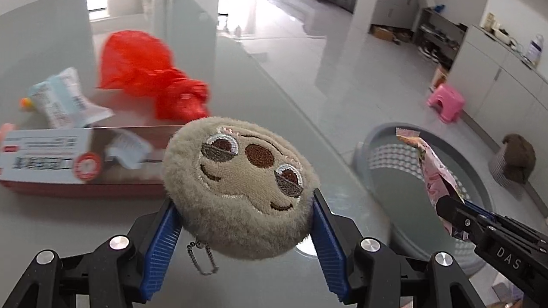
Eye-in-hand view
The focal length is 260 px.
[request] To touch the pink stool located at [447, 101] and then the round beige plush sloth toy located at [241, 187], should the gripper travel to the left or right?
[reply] left
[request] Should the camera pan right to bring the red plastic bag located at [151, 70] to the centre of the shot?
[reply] no
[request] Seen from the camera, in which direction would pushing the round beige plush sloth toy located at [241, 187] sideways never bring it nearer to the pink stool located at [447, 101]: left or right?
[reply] left
